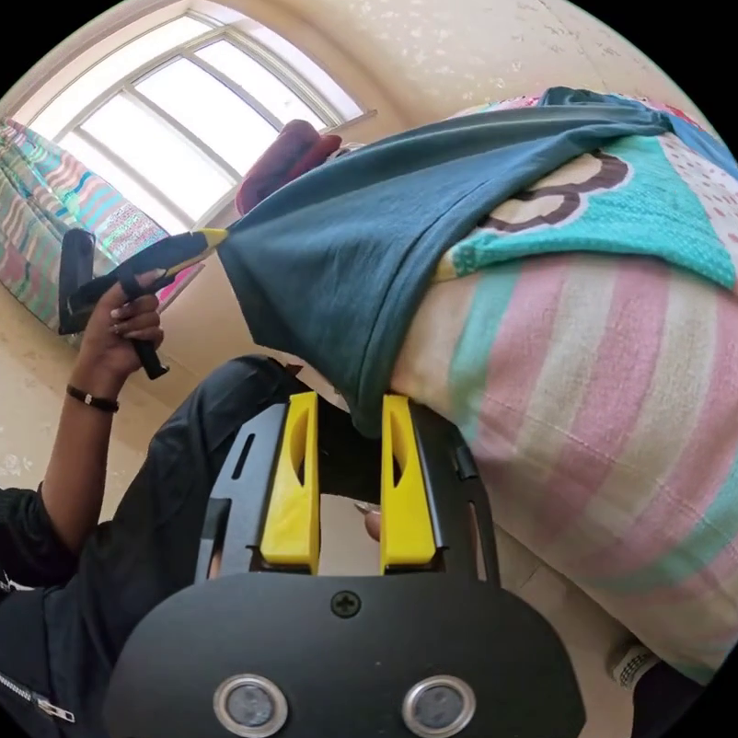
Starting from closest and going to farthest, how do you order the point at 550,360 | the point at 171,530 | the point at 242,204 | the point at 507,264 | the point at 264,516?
the point at 264,516 < the point at 550,360 < the point at 507,264 < the point at 171,530 < the point at 242,204

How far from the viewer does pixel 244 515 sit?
0.059 metres

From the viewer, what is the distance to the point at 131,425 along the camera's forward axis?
0.909 meters

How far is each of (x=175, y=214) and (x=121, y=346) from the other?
161.5cm

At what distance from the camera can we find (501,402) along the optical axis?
4.19 inches

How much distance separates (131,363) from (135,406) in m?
1.278

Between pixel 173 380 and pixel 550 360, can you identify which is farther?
pixel 173 380

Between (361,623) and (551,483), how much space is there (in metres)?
0.101

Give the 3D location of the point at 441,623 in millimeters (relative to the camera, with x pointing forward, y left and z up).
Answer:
(35, -16, -50)

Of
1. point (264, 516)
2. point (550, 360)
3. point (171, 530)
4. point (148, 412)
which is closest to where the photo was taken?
point (264, 516)

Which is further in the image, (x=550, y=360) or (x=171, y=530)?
(x=171, y=530)

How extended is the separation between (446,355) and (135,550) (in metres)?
0.304

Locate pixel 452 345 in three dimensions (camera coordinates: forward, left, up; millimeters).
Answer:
(127, -42, 12)

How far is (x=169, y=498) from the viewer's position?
0.191m

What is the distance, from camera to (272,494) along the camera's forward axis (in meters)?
0.067

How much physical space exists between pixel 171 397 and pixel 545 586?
1.982 m

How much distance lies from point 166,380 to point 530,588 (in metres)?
1.936

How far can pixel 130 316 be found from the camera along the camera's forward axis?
231mm

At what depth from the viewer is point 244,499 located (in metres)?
0.064

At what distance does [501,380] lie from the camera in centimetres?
10.6

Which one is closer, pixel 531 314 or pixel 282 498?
pixel 282 498

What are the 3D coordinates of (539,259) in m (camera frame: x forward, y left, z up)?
(0.095, -0.074, 0.050)

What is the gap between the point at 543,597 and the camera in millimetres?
383
